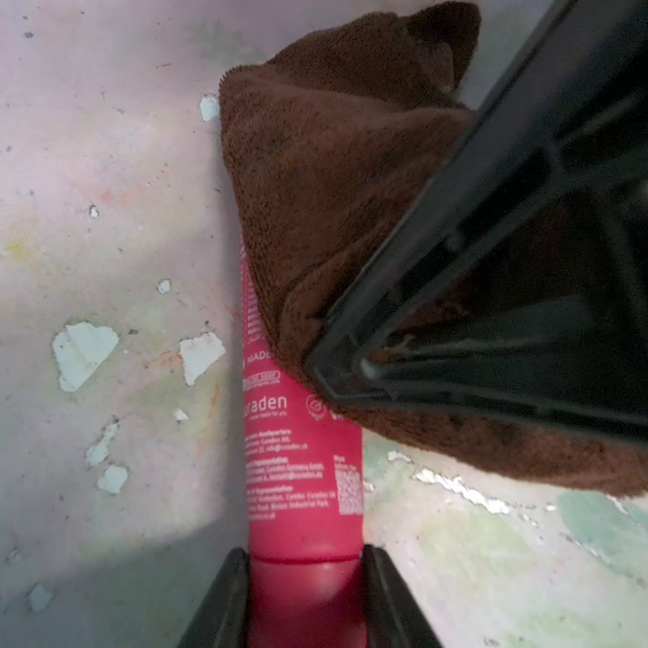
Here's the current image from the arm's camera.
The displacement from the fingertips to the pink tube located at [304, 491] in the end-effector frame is 0.00 metres to the left, 0.02 metres up and 0.00 metres forward.
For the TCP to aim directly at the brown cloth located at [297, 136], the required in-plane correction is 0.00 metres to the left and 0.09 metres up.
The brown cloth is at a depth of 0.11 metres.
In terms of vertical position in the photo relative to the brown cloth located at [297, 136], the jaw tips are further down.
